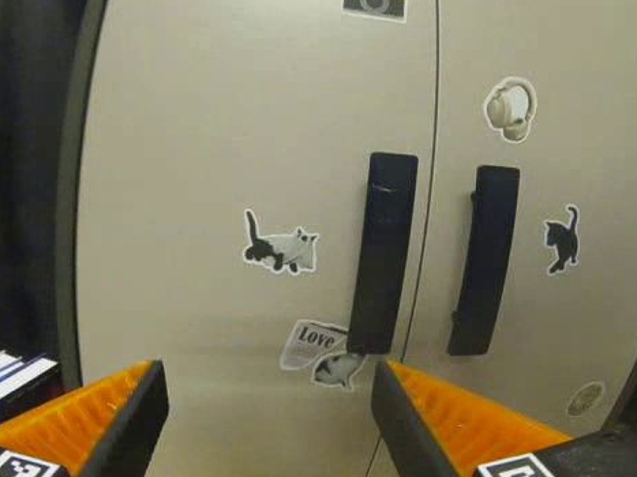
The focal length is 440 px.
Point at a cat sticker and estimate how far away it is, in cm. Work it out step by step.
Position in the image: (284, 252)
Opposite edges: (247, 235), (315, 260)
Size in pixels = √((315 − 247)² + (260 − 235)²) = 72 px
Physical size ≈ 4.9 cm
Depth = focal length × physical size / size in pixels = 440 × 4.9 / 72 = 29.9 cm
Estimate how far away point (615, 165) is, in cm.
28.4
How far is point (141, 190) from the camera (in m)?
0.284
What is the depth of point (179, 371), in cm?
28.4
